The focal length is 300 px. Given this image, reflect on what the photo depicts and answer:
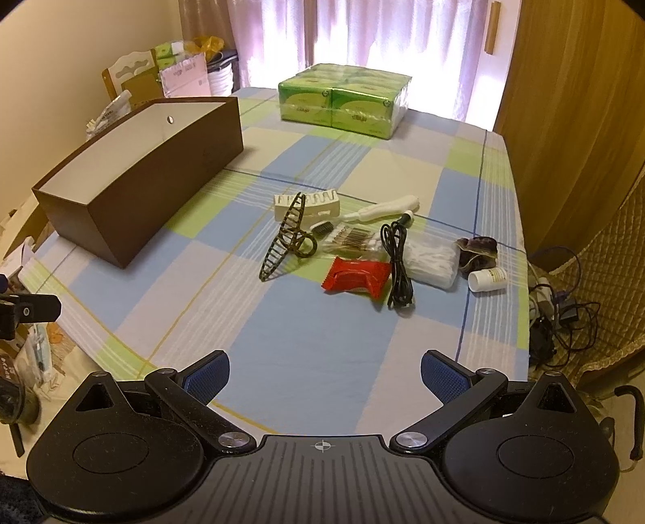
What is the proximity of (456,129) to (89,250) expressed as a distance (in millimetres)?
819

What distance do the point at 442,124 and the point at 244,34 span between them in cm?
123.3

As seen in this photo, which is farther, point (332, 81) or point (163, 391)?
point (332, 81)

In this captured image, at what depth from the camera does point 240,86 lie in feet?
4.63

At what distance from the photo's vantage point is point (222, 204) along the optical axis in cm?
44.4

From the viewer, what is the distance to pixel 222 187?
0.47m

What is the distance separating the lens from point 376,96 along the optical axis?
1.753 ft

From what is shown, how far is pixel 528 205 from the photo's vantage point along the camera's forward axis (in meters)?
0.78

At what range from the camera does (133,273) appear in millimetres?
340

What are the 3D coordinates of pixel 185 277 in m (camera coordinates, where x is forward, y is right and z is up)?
(0.337, -0.164, -0.018)

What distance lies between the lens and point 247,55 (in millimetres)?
1318

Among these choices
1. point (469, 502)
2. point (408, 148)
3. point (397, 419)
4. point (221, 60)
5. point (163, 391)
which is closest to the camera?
point (469, 502)

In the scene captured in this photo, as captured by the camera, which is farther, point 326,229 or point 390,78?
point 390,78

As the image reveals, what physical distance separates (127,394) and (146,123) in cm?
64.7

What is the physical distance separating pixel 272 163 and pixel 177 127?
25.5cm

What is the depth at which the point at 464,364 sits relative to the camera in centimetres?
26.7

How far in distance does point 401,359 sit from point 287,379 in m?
0.11

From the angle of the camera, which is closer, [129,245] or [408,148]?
[129,245]

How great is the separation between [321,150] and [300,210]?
240mm

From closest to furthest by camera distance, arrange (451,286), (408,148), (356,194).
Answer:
(451,286), (356,194), (408,148)

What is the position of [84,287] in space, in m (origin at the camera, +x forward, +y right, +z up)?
(0.320, -0.327, -0.030)

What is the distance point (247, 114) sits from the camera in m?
0.69

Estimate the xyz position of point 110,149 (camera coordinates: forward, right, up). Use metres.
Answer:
(0.466, -0.422, 0.231)
